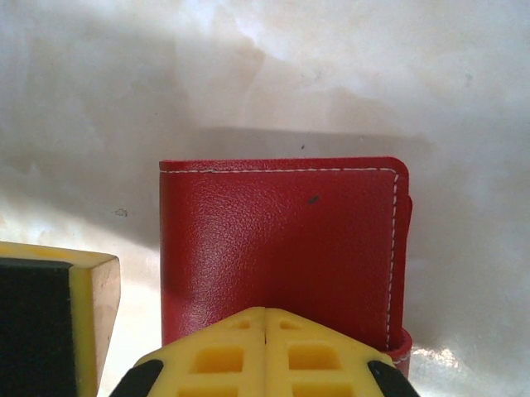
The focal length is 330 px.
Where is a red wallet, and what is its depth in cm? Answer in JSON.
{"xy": [301, 236], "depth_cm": 8.7}
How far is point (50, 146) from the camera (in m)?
0.128
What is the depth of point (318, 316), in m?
0.088
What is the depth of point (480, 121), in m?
0.087
